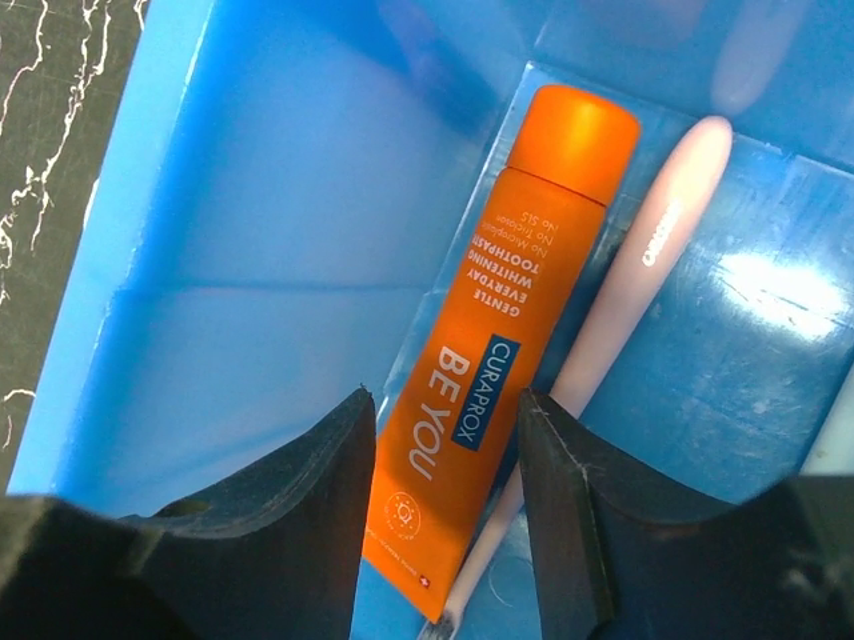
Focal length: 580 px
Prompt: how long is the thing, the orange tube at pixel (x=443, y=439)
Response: 14.7 centimeters

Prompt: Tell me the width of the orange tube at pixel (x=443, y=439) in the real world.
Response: 2.9 centimeters

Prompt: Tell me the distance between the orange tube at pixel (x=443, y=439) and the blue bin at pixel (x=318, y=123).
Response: 8.9 centimeters

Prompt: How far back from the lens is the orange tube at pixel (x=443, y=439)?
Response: 15.6 centimeters

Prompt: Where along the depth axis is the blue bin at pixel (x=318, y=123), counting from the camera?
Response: 10.0 centimeters

